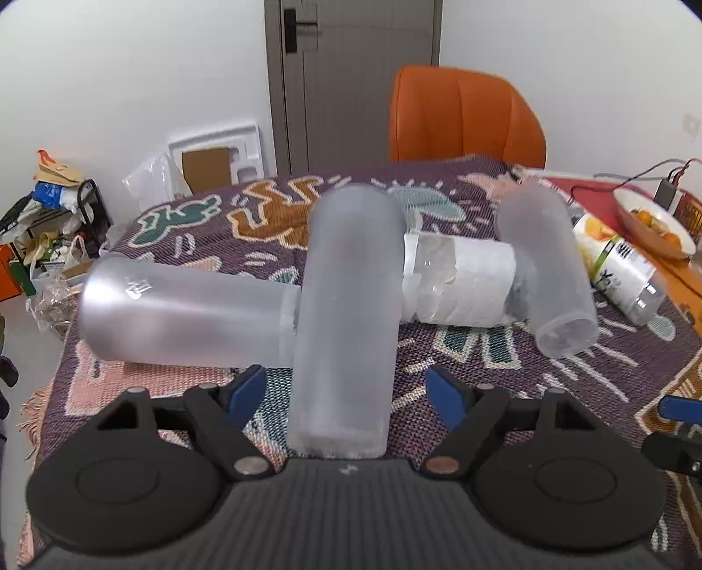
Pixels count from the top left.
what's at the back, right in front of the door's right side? an orange chair
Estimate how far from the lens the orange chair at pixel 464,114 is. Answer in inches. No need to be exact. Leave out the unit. 27
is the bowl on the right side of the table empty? no, the bowl has some small orange things in it.
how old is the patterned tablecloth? can't tell how old it is just from the photo.
